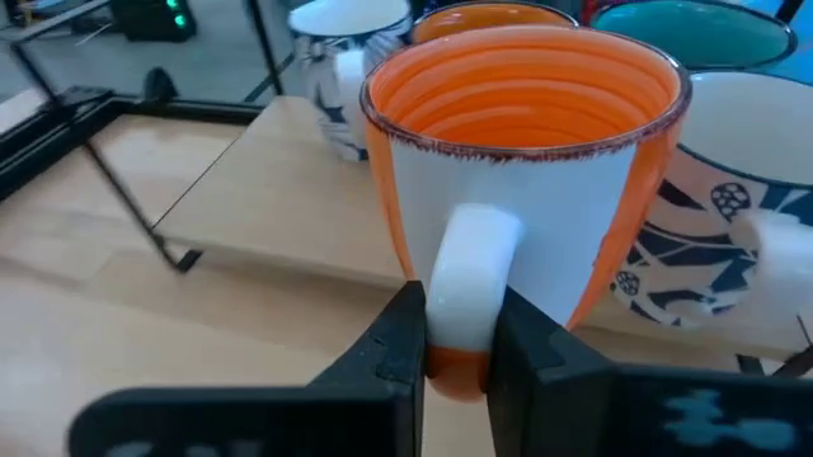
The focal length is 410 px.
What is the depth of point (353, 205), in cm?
30.6
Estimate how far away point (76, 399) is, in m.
0.260
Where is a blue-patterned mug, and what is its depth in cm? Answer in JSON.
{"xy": [715, 271], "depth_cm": 17.5}
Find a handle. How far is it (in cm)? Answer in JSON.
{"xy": [484, 229], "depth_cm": 9.5}
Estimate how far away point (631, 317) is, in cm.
22.9
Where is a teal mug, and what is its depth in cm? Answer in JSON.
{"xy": [718, 36], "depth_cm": 26.9}
